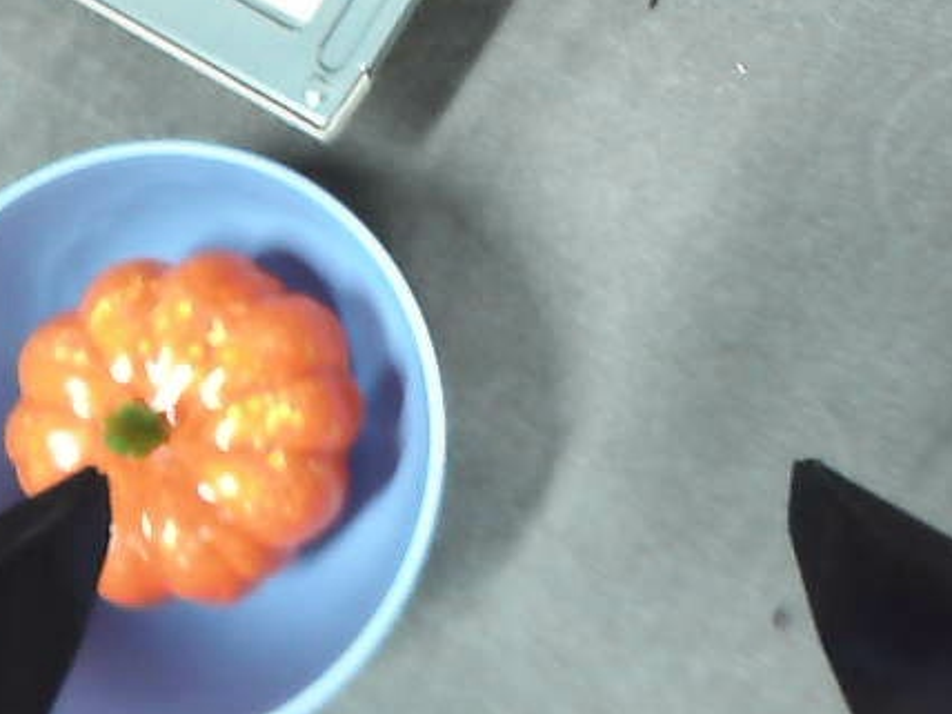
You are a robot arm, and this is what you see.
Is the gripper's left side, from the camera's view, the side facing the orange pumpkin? yes
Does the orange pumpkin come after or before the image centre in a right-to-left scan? after
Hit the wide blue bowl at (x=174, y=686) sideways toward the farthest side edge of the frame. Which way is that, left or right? right
